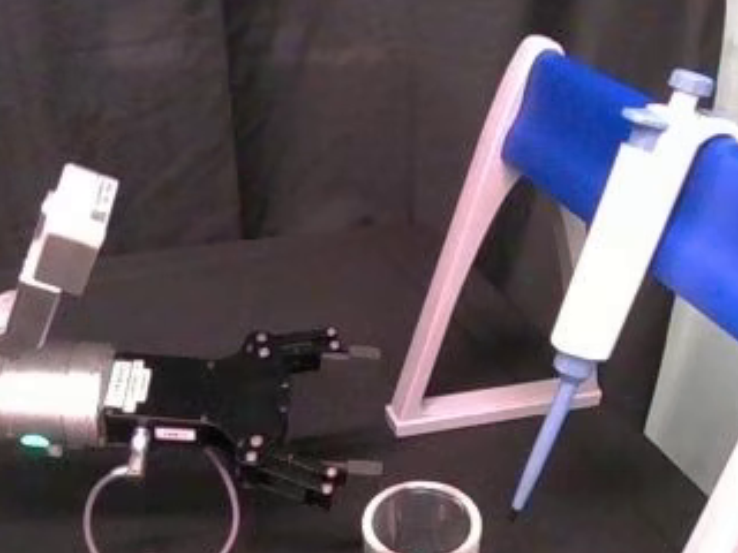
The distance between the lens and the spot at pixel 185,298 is 82.3cm.
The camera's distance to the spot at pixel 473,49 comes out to 90.7cm.
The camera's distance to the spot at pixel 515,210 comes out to 99.7cm.
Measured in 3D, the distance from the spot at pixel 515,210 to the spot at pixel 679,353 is 27.3cm.
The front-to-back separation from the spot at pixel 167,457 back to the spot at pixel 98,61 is 19.6cm.
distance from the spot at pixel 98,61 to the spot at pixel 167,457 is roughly 38.5cm
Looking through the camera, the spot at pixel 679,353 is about 107.3cm away.
